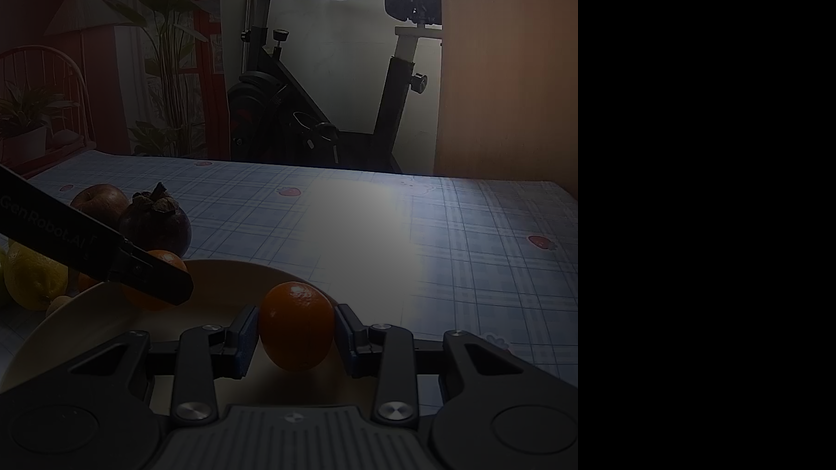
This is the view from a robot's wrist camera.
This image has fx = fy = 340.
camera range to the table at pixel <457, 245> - 10.6 in.
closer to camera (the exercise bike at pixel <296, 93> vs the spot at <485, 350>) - The spot at <485, 350>.
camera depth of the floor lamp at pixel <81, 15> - 27.5 in.
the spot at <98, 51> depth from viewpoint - 31.1 in.
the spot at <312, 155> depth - 44.0 in.
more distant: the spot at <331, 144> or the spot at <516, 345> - The spot at <331, 144>.
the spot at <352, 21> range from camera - 43.0 in.
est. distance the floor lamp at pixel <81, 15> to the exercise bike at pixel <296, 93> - 28.9 in.
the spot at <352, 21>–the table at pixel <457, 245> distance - 45.4 in.
